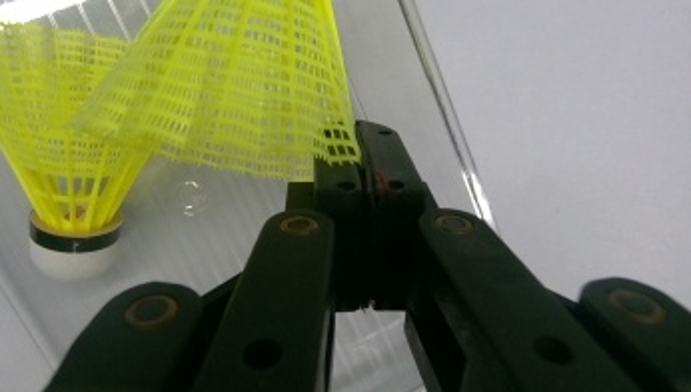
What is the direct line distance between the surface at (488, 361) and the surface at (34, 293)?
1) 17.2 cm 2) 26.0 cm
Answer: 1) 17.2 cm
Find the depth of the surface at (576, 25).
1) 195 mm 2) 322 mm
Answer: 1) 195 mm
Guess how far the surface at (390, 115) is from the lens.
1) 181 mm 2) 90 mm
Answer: 1) 181 mm
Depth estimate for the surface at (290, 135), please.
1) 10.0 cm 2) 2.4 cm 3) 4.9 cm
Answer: 1) 10.0 cm
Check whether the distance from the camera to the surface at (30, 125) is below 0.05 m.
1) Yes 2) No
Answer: 2) No
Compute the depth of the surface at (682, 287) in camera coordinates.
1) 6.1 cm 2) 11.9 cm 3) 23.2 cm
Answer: 3) 23.2 cm
